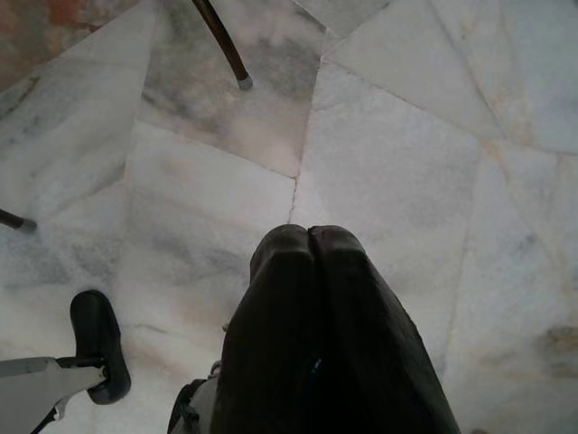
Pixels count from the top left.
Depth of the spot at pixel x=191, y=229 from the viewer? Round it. 65 cm
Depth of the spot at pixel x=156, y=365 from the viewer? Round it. 63 cm
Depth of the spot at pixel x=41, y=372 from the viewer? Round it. 42 cm
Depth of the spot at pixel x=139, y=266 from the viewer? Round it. 64 cm
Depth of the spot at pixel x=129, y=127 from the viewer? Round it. 65 cm
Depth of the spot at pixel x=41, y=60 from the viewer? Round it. 41 cm
